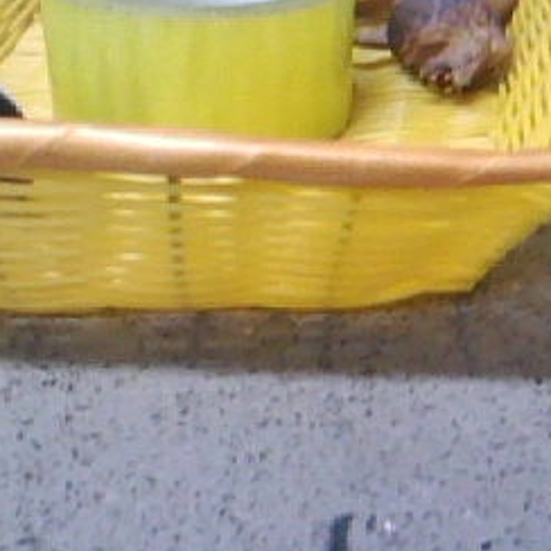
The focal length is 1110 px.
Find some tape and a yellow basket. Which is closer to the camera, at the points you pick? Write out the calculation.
Tape: pixel (172, 35), depth ≈ 35.2 cm
Yellow basket: pixel (25, 215), depth ≈ 26.1 cm
Compare the depths: 26.1 < 35.2
Closer to the camera: yellow basket
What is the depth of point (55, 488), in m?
0.242
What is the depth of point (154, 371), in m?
0.281
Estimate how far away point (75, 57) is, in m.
0.368
